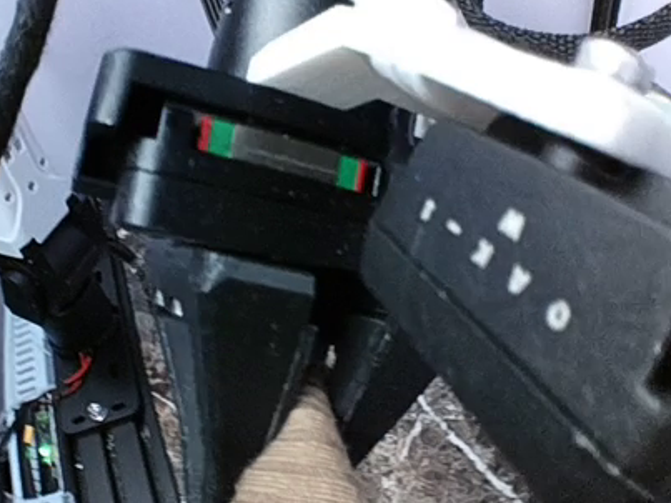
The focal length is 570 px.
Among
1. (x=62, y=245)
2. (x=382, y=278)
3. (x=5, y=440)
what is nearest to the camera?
(x=382, y=278)

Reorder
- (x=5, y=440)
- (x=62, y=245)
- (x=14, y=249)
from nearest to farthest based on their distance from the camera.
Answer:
(x=14, y=249) → (x=62, y=245) → (x=5, y=440)

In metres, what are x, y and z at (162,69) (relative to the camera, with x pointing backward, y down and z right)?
(-0.081, -0.028, -0.026)

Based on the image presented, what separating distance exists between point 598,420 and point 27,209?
0.365 m

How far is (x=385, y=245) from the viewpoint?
63 mm

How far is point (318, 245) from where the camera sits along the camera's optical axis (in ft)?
0.319

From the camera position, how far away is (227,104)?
8.6 cm

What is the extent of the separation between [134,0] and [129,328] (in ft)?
1.040

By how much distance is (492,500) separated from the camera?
0.352 m

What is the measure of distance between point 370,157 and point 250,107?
0.077 feet

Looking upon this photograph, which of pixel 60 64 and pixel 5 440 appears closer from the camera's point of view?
pixel 5 440

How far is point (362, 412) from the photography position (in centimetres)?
11.4

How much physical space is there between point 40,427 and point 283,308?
0.406 meters

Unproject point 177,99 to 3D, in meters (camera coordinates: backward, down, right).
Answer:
(-0.084, -0.024, -0.024)

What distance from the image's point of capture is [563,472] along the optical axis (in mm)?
35

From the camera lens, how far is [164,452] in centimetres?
39.2

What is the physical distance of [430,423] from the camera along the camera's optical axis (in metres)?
0.397

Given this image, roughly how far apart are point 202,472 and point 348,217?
2.28 inches

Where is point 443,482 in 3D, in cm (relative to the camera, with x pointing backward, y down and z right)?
(-36.6, 15.7, 7.6)

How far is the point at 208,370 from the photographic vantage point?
97mm

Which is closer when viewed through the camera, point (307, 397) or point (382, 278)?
point (382, 278)

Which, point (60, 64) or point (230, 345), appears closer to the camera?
point (230, 345)

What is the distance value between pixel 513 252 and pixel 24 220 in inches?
14.03
